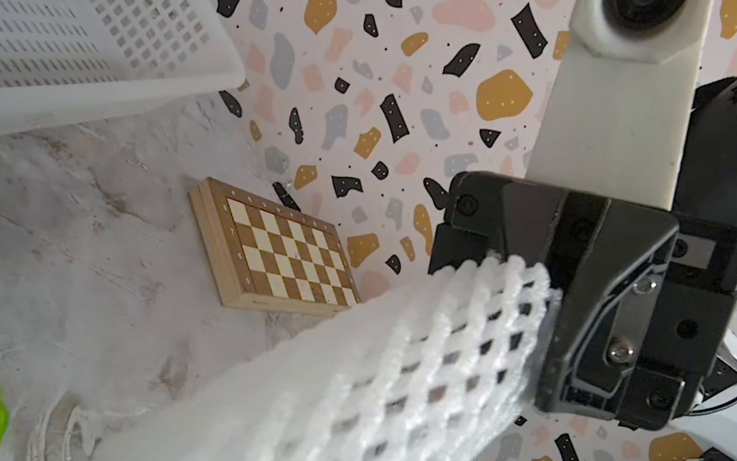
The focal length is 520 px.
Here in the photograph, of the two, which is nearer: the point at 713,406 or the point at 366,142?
the point at 713,406

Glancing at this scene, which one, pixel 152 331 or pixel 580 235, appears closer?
pixel 580 235

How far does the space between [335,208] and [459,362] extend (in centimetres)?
65.7

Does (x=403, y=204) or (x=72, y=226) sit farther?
(x=403, y=204)

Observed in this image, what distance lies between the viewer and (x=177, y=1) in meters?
0.527

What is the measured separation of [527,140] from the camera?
68.0cm

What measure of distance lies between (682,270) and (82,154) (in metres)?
0.439

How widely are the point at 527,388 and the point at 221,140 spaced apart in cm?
58.6

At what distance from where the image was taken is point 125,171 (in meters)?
0.479

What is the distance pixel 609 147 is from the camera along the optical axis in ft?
0.587

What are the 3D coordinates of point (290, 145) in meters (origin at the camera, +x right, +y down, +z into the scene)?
(-0.108, -0.102, 0.750)

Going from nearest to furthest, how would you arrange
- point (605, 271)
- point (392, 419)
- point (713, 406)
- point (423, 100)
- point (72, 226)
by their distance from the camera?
point (392, 419), point (605, 271), point (713, 406), point (72, 226), point (423, 100)

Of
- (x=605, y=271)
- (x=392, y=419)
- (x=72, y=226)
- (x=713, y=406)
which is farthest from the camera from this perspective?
(x=72, y=226)

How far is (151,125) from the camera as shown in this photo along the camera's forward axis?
0.547 m

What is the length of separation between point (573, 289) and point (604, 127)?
69 millimetres

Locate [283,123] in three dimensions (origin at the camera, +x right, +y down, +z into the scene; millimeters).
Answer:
(-115, -129, 748)

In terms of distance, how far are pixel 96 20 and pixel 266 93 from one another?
246mm

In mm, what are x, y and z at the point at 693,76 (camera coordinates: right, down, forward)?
(96, -41, 164)

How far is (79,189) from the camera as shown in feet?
1.387

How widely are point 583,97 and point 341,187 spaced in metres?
0.575

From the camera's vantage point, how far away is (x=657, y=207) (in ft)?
0.563

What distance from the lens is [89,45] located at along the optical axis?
0.516m

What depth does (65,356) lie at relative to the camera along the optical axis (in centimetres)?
33.9
